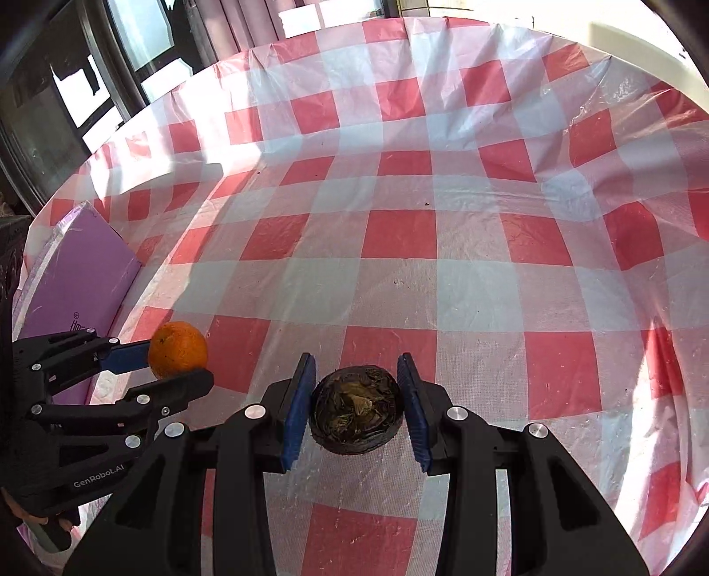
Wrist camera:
point (582, 238) observed depth (meters)	0.17
point (385, 341) distance from viewpoint (meters)	0.16
point (415, 335) depth value (meters)	0.16
camera depth of point (319, 290) (meters)	0.20
point (283, 433) vs point (128, 224) closest	point (283, 433)
sensor-to-point (349, 508) distance (meters)	0.11
